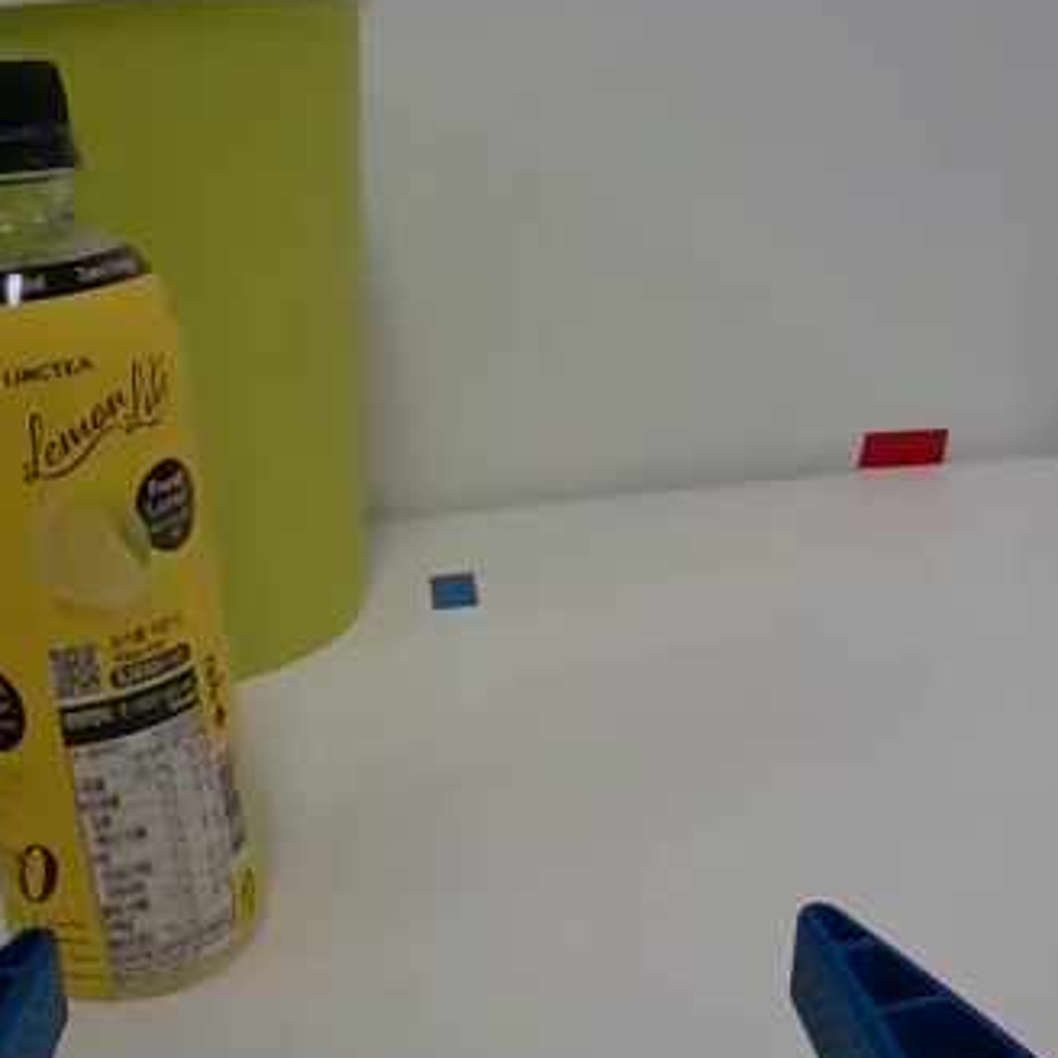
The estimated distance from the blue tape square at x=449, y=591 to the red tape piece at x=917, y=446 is 276 mm.
